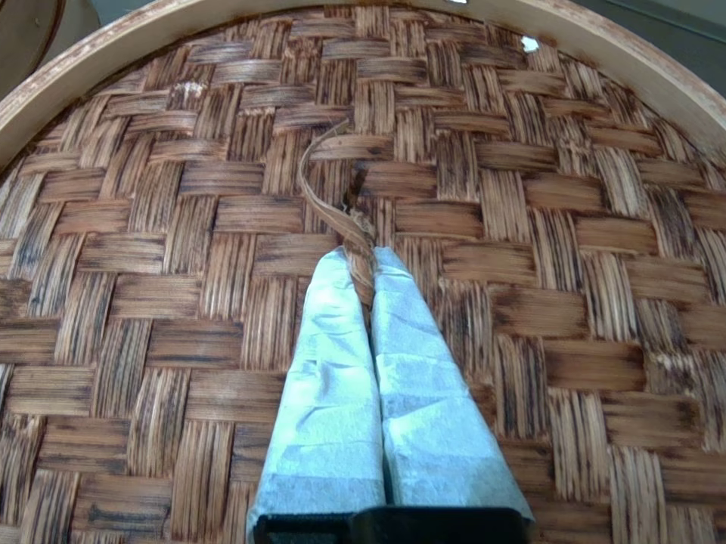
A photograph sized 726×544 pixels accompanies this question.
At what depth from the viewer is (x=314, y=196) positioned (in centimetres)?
16.1

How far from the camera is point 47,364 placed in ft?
0.431

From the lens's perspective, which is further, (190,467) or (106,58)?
(106,58)

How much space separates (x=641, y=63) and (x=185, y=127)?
0.512 feet

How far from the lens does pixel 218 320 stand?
13.5 cm

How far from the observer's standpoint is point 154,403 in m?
0.126

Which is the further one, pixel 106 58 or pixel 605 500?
pixel 106 58

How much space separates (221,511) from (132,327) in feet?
0.185

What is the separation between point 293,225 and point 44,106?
106mm

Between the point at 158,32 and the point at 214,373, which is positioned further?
the point at 158,32

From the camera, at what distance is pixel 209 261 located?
143mm

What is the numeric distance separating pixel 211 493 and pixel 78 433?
1.61 inches

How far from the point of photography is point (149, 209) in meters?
0.151

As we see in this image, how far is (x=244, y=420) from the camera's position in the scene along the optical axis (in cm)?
12.4

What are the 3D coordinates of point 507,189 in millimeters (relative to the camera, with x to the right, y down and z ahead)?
(44, -26, 155)

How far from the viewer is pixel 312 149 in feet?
0.526

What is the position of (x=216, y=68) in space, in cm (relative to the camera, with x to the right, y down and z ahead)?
(-5.6, -7.7, 18.0)

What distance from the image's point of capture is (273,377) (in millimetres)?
129

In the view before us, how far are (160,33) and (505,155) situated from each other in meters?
0.135

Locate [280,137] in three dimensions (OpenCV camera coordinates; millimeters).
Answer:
(-28, -46, 164)

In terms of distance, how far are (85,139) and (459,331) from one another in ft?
0.471
